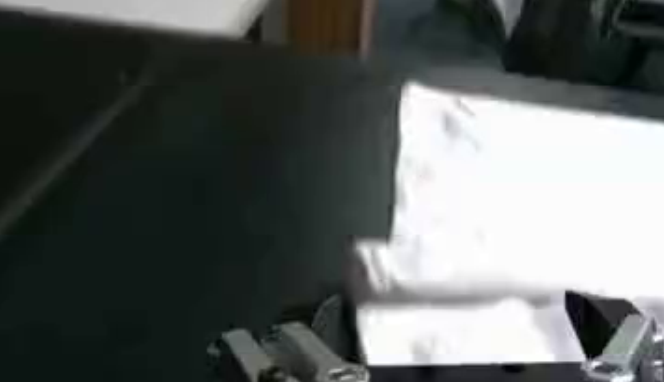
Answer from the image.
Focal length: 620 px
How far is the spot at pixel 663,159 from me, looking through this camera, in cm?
43.3 centimetres

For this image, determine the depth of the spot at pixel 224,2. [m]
0.713 metres

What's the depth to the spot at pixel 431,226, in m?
0.345 metres

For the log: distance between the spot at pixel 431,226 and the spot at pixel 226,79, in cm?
23.8 centimetres

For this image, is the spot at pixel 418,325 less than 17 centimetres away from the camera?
Nope

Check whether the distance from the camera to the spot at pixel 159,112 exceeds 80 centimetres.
Nope

